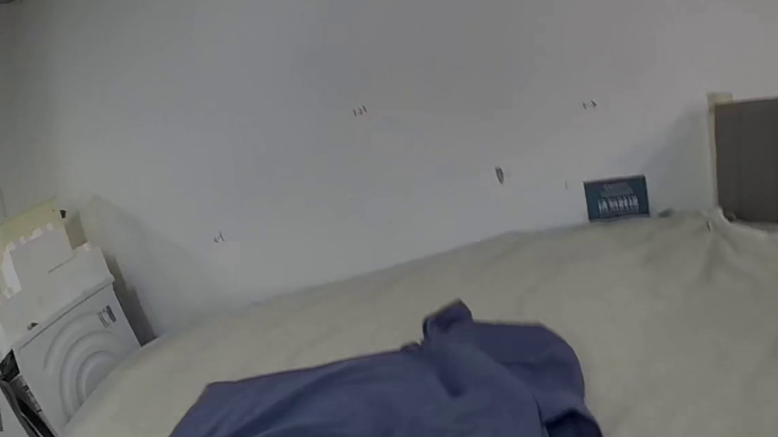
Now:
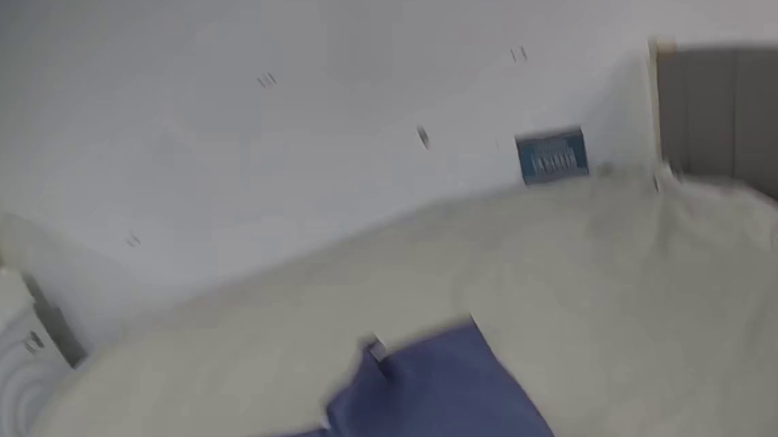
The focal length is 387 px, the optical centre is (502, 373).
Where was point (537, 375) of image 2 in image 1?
[586, 368]
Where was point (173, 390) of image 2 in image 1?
[250, 363]
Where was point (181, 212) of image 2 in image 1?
[269, 215]
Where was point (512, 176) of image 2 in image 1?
[578, 216]
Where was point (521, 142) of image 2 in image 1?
[588, 185]
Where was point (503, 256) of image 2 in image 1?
[566, 278]
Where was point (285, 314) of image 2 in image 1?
[363, 311]
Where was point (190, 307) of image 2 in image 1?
[268, 301]
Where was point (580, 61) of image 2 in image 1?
[645, 111]
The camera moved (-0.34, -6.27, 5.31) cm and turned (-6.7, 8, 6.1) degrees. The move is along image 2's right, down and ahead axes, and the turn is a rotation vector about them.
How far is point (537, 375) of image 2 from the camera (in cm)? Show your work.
In image 1: (586, 368)
Lens distortion: small
Without the rotation = (586, 368) rotated by (6.7, -8, -6.1) degrees = (528, 317)
Shift in y = 317 - 375 = -58 px
Pixels from centre = 317 - 373 = -56 px
Depth = (focal length · move down - pixels from centre · move ahead) / shift = (387 · (-6.27) - (-56) · 5.31) / (-58) = (-2426.49 - (-297.36)) / (-58) = -2129.13 / (-58) = 36.7 cm
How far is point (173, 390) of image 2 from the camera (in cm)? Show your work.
In image 1: (250, 363)
Lens distortion: too large to triangulate
Estimated depth ≈ 49.7 cm
